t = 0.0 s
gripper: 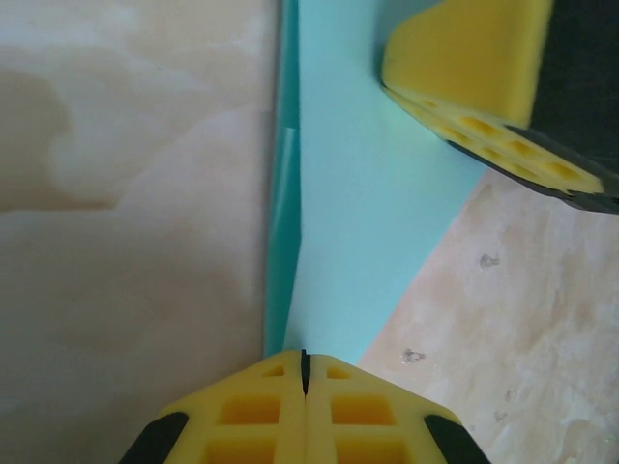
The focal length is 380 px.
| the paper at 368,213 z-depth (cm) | 11.0 |
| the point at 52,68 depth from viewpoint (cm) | 6.5 |
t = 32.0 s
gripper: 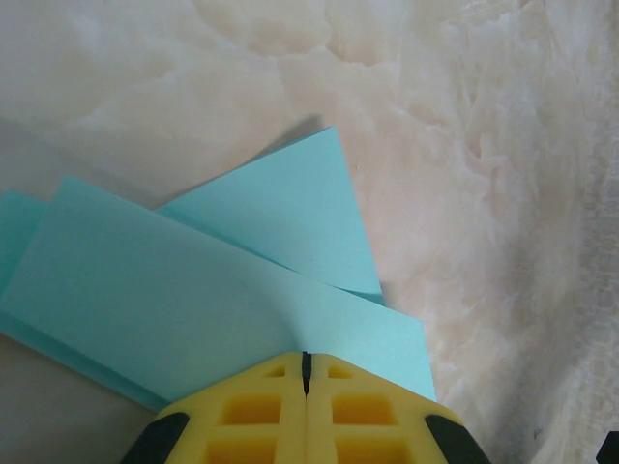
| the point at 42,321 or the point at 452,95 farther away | point at 452,95 |
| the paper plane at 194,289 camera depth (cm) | 7.6 |
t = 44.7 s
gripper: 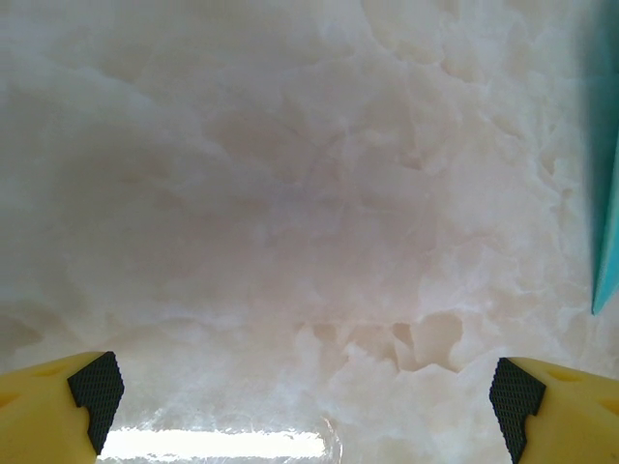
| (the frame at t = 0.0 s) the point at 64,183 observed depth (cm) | 6.8 |
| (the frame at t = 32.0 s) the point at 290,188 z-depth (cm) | 9.0 |
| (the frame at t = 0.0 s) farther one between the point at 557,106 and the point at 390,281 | point at 390,281 |
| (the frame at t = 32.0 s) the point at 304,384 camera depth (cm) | 7.5 |
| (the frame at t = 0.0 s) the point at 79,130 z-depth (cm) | 6.8 |
